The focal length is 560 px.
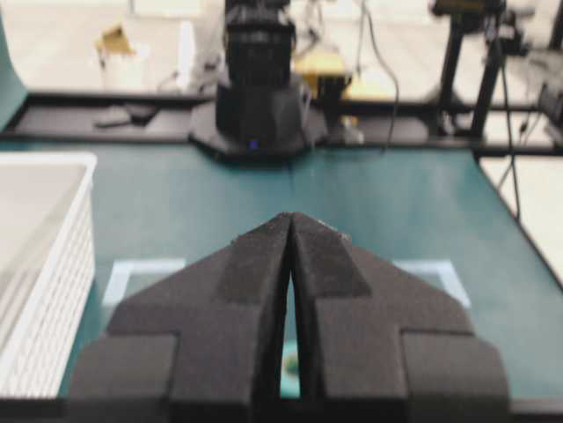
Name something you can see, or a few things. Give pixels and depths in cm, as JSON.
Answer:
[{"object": "tape", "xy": [289, 361], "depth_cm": 45.5}]

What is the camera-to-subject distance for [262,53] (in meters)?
0.743

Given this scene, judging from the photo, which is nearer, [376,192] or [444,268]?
[444,268]

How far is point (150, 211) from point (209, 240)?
8.8cm

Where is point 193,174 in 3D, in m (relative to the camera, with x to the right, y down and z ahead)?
(-0.101, -0.042, 0.721)

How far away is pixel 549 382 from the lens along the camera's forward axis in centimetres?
45.8

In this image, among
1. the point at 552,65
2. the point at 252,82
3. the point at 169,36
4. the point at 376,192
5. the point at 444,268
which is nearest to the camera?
the point at 444,268

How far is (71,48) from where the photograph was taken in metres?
3.910

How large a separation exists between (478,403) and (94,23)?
4.830 m

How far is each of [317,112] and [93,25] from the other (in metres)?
4.033

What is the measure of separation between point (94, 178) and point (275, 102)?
0.257 meters

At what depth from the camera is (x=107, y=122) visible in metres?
0.840

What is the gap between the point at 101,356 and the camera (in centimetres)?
7.1

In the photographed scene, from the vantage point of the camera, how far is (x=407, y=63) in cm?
404.8

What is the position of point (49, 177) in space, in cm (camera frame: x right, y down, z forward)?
(-20.0, -2.7, 50.3)

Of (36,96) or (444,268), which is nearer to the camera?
(444,268)

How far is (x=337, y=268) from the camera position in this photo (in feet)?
0.327

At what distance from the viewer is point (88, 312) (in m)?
0.504
